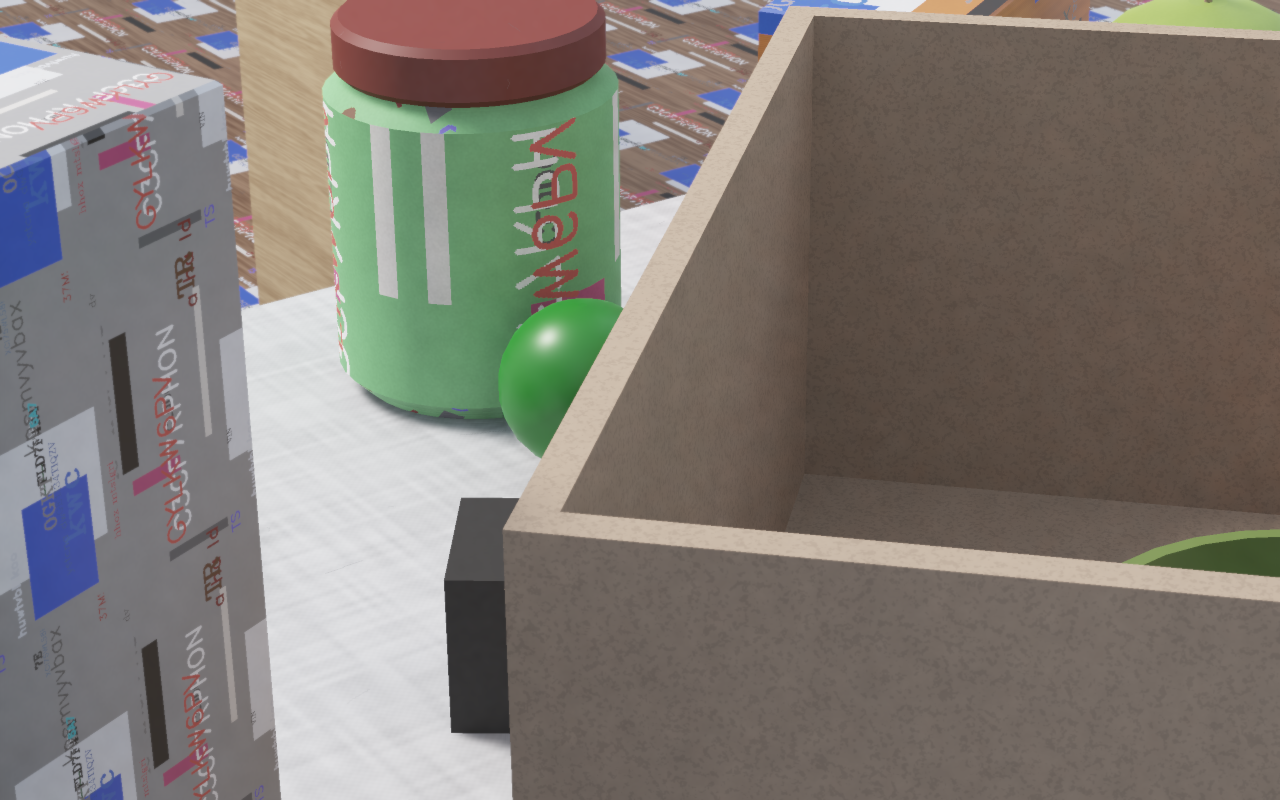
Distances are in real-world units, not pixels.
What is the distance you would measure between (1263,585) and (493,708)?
22.2 cm

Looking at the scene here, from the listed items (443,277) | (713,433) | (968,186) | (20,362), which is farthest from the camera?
(443,277)

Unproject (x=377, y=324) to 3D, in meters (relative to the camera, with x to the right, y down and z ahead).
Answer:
(-0.068, -0.019, 0.666)

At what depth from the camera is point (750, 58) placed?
11.292 ft

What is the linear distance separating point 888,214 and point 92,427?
27.8 centimetres

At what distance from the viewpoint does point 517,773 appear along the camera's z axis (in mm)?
383

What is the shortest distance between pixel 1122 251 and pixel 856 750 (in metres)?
0.26

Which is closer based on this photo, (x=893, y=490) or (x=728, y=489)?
(x=728, y=489)

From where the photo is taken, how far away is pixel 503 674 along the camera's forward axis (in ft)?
1.74

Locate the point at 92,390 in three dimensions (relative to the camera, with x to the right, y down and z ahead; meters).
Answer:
(-0.077, -0.001, 0.365)

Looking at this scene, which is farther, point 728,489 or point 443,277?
point 443,277

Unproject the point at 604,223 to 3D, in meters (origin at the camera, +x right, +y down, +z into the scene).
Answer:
(-0.009, -0.046, 0.667)

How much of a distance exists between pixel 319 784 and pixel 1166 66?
24.3 centimetres

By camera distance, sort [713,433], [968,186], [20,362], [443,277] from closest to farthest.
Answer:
[20,362], [713,433], [968,186], [443,277]

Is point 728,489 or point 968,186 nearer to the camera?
point 728,489

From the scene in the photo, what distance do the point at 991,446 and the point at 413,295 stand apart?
151mm

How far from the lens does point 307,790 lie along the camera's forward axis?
20.45 inches

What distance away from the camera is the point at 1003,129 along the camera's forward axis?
0.59 m

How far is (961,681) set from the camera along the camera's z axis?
360 millimetres

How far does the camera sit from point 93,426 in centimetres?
36.7

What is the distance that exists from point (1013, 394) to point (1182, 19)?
0.18 metres

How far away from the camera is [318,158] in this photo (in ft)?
8.16

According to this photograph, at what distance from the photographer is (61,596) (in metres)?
0.37
